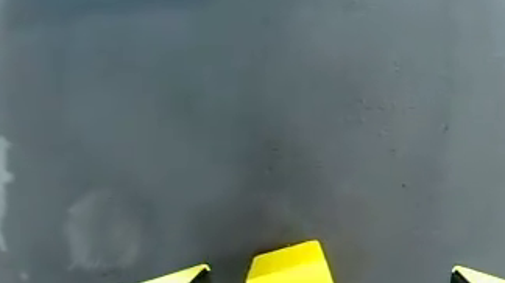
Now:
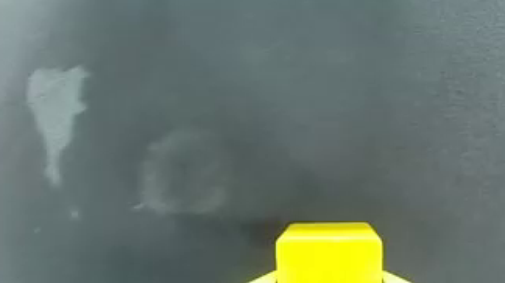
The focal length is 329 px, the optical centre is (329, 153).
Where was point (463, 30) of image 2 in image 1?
[361, 44]
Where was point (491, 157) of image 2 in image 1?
[403, 175]
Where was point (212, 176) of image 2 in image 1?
[130, 231]
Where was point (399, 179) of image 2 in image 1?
[306, 212]
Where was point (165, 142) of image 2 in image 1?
[84, 202]
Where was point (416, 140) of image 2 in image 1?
[319, 171]
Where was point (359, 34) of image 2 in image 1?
[248, 68]
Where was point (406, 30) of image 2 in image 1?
[297, 55]
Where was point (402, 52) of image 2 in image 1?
[295, 79]
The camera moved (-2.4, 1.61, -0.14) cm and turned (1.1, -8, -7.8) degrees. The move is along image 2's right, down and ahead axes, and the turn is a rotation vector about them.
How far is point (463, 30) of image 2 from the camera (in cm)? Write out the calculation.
Match in image 1: (361, 44)
Lens distortion: too large to triangulate
Depth by eye ≈ 14.0 cm
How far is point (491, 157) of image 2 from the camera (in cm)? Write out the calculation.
Match in image 1: (403, 175)
Lens distortion: too large to triangulate
Depth by eye ≈ 13.7 cm
